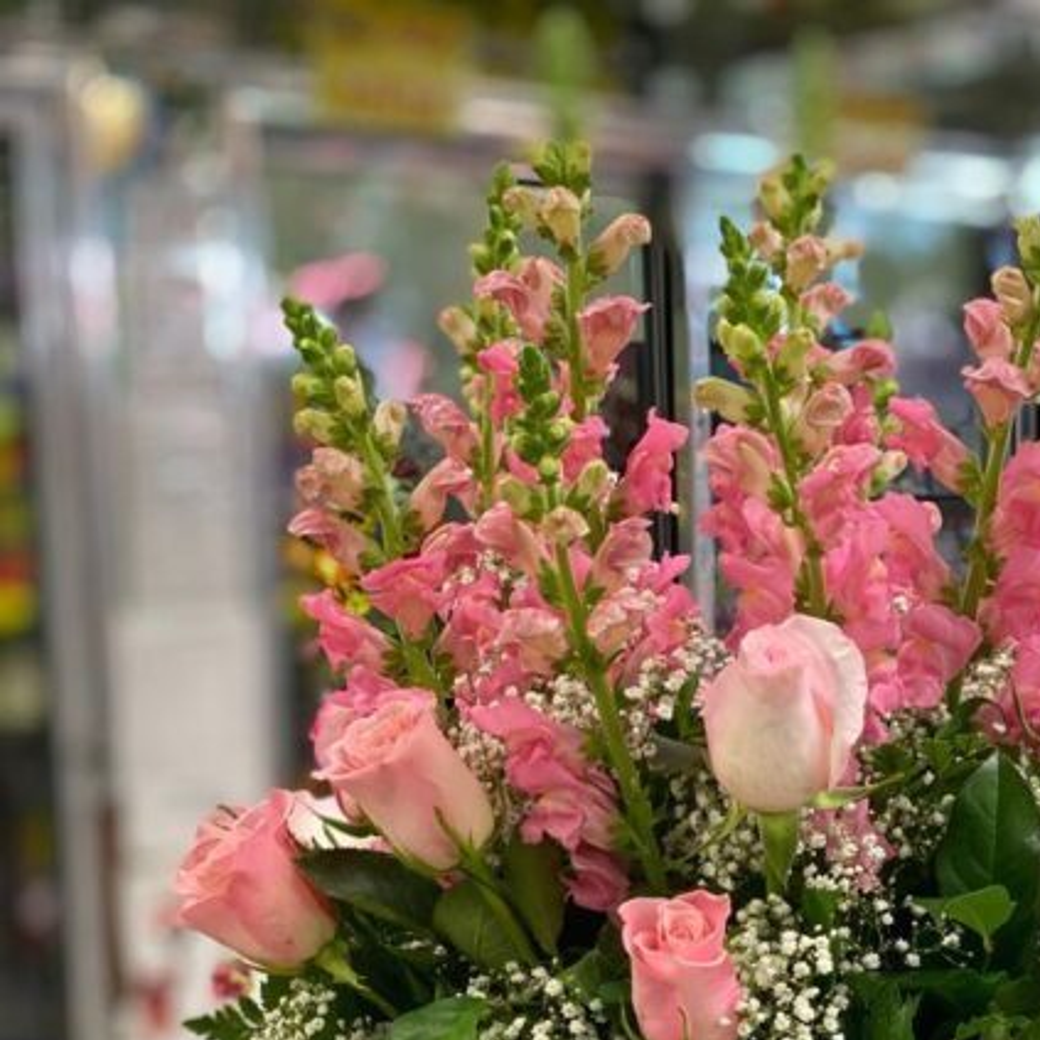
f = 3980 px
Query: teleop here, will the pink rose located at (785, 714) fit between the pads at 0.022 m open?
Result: no
